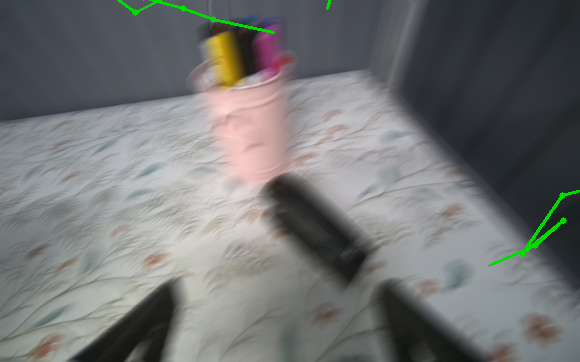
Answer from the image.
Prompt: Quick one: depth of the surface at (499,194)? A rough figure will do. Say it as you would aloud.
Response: twenty-four centimetres

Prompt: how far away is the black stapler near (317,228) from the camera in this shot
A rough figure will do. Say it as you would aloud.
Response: sixteen centimetres

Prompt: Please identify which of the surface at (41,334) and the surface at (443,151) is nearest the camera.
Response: the surface at (41,334)

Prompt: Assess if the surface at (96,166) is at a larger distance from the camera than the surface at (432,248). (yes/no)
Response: yes

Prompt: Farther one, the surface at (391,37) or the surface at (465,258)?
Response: the surface at (391,37)

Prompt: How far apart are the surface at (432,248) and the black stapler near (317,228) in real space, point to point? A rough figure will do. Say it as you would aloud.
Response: eleven centimetres

